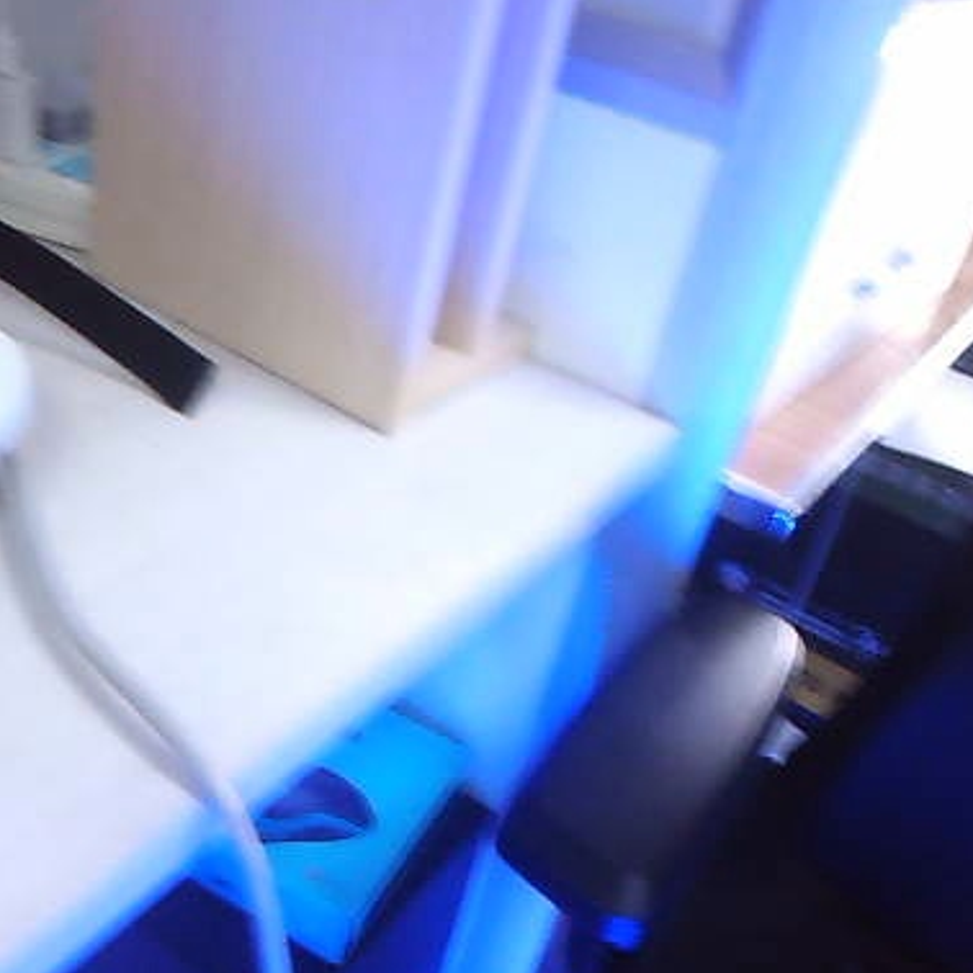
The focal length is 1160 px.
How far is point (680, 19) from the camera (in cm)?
49.2
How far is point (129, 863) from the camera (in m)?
0.314
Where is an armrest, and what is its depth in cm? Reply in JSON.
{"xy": [626, 801], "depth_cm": 48.3}
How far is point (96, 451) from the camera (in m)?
0.456
